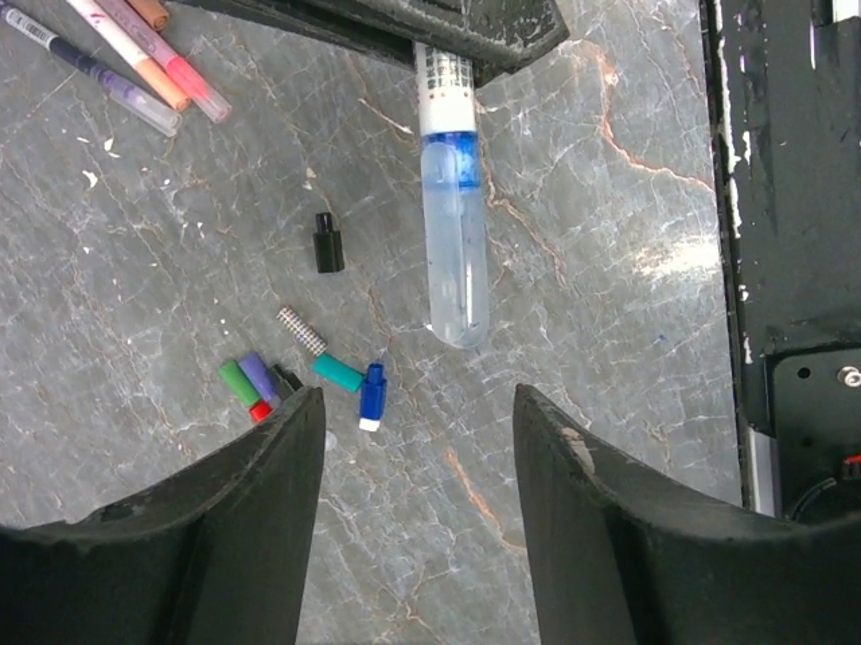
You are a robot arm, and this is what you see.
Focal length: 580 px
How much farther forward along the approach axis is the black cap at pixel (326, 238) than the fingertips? ~0.163 metres
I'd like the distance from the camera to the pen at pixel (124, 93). ~0.326 metres
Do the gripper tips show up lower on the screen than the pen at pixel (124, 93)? yes
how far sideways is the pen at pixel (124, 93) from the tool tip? left: 0.166 metres
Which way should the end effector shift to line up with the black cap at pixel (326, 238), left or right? left
